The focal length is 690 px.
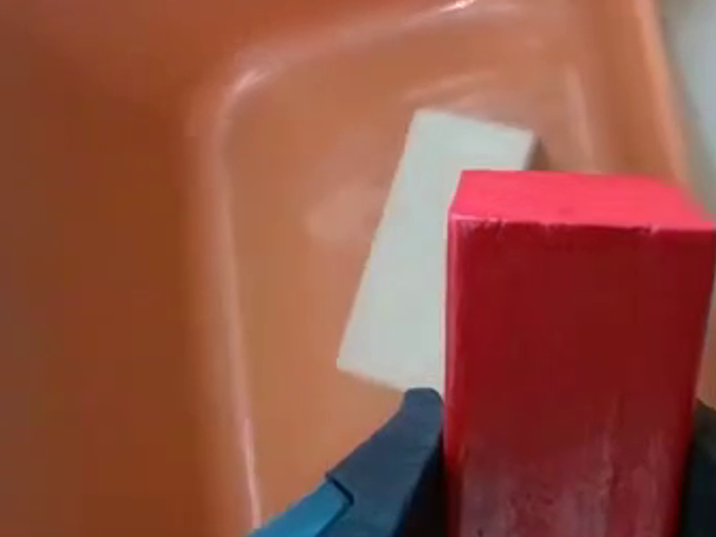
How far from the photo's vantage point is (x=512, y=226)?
69 mm

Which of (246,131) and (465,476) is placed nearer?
(465,476)

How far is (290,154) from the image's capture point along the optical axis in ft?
0.702

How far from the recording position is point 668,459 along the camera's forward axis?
0.073m

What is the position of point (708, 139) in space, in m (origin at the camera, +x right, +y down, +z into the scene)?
(0.089, -0.033, 0.164)

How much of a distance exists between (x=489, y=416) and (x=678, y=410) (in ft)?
0.070

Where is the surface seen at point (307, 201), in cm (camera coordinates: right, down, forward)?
(-1.4, -1.9, 20.8)

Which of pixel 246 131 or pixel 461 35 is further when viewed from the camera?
pixel 246 131

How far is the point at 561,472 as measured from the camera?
7.6cm

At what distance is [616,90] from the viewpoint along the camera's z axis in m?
0.168

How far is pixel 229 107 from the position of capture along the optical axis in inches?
8.92

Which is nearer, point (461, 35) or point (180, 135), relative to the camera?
point (461, 35)

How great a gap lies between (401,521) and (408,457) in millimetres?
14

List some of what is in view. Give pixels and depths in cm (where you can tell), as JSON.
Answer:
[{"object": "tan block", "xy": [433, 243]}, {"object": "long red block", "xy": [570, 395], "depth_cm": 7.3}]

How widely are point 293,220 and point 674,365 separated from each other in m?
0.150

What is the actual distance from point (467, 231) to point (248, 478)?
146 mm

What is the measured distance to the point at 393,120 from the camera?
201 mm

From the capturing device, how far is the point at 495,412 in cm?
7.5
